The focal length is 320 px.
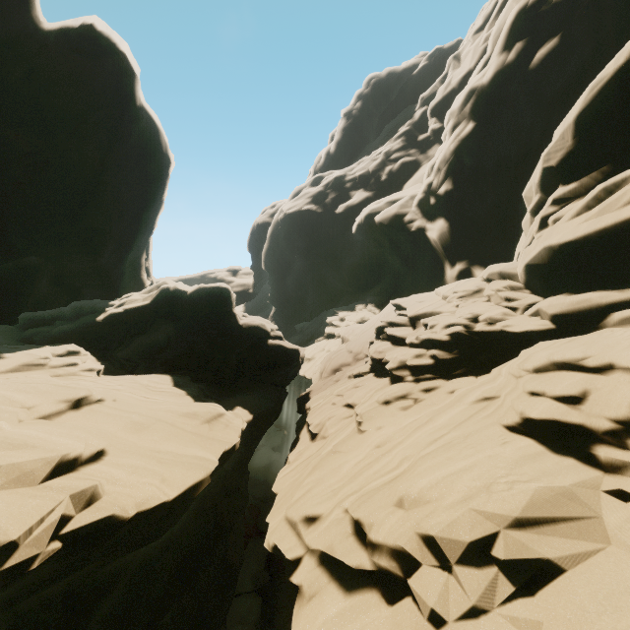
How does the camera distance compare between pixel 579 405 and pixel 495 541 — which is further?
pixel 579 405

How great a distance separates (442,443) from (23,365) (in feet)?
44.7

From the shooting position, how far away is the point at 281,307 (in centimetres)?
7112

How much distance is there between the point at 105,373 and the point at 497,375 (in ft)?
51.1

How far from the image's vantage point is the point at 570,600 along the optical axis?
3.95 meters

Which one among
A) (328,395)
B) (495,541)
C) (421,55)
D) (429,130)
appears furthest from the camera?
(421,55)

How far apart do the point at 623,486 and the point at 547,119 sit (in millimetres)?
28903

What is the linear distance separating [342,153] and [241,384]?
7417 centimetres

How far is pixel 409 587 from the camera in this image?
5.05 metres

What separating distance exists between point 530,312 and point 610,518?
7.50m

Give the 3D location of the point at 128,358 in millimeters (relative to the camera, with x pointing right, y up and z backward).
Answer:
(-9202, -2161, -15539)

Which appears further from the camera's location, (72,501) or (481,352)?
(481,352)

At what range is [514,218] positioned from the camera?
26703 mm

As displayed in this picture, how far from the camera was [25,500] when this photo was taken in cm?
440

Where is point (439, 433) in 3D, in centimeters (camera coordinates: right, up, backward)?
(315, -300, -796)

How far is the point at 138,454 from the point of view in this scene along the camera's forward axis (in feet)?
23.1

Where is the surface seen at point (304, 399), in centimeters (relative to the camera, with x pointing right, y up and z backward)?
(-67, -547, -2047)

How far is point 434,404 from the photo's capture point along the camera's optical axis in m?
9.91

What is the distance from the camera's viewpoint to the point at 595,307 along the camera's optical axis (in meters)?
8.73

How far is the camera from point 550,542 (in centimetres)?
459

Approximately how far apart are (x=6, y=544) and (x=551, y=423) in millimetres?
9009

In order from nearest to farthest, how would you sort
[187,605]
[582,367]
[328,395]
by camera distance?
[582,367] → [187,605] → [328,395]
